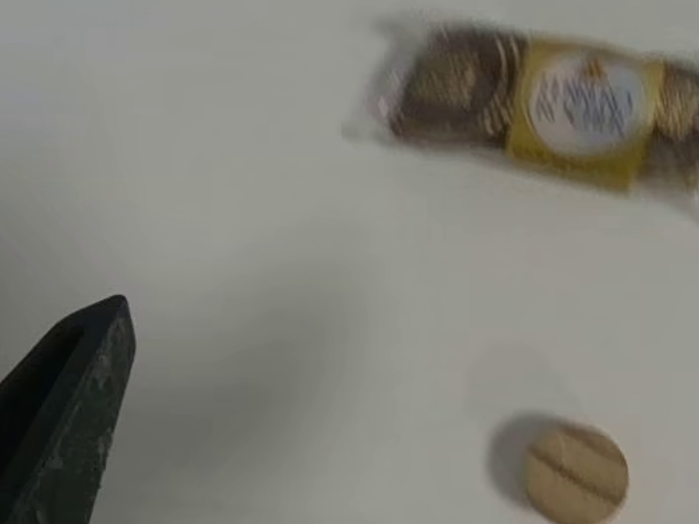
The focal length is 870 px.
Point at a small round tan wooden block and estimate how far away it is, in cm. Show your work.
Pixel: (577, 468)
Endpoints: (525, 477), (627, 477)
Size in the image = 627 - 525 = 102 px
Real size ≈ 3.1 cm
Distance = focal length * real size / size in the image = 870 * 3.1 / 102 = 26.4 cm
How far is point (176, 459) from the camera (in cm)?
30.3
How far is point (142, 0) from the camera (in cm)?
32.5
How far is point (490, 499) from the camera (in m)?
0.287
